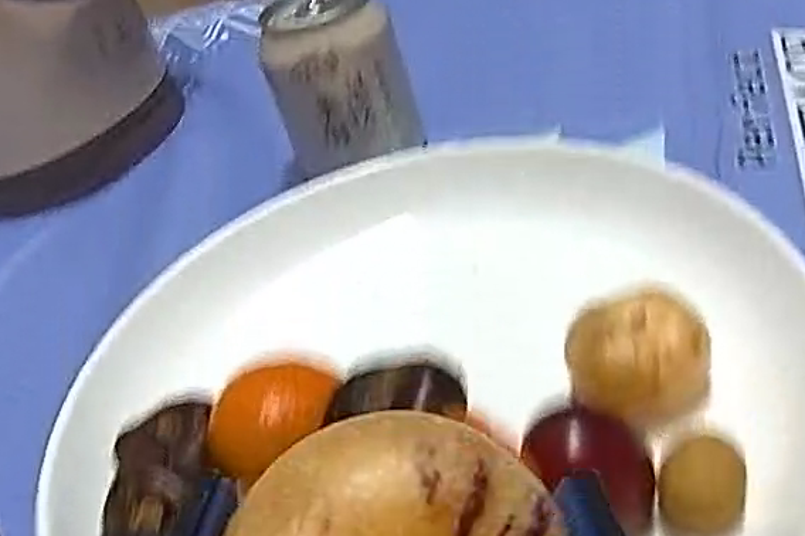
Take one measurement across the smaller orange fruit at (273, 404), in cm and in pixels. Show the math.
Real size ~ 4.5 cm
Opposite edges: (209, 456), (323, 364)
Size in pixels = sqrt((323 - 209)**2 + (456 - 364)**2) = 146 px
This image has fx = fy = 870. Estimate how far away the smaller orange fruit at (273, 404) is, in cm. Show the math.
Distance from the camera = focal length * real size / size in pixels = 870 * 4.5 / 146 = 26.8 cm
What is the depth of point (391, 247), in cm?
35.4
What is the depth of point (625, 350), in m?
0.249
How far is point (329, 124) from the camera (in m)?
0.396
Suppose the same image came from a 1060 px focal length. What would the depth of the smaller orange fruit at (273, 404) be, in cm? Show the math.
Distance from the camera = focal length * real size / size in pixels = 1060 * 4.5 / 146 = 32.7 cm
